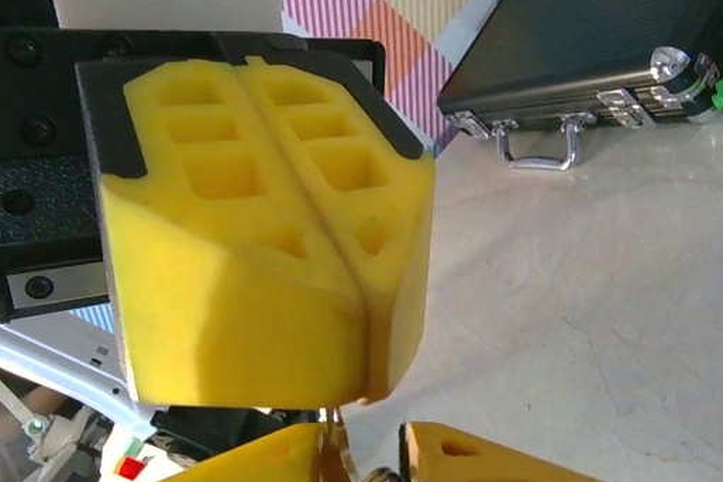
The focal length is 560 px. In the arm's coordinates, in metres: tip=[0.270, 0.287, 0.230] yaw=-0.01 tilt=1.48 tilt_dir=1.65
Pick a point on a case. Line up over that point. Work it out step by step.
Case: pixel (616, 31)
Where the gripper would land: (364, 453)
Offset right in the picture: about 0.119 m
Offset up in the picture: about 0.354 m
Picture right, in the arm's axes = (cos(yaw), sin(yaw)) = (cos(-0.01), sin(-0.01)) = (1.000, -0.010)
Picture up, in the arm's axes = (-sin(yaw), cos(yaw)) = (0.010, 1.000)
Move = offset right * picture right + offset up * picture up = 0.119 * (1.000, -0.010) + 0.354 * (0.010, 1.000) = (0.123, 0.353) m
Target = tip + move = (0.270, 0.287) + (0.123, 0.353) = (0.393, 0.640) m
Length of the move = sqrt(0.123^2 + 0.353^2) = 0.374 m
Lined up before the move (within 0.02 m)? 0.374 >= 0.02, so no
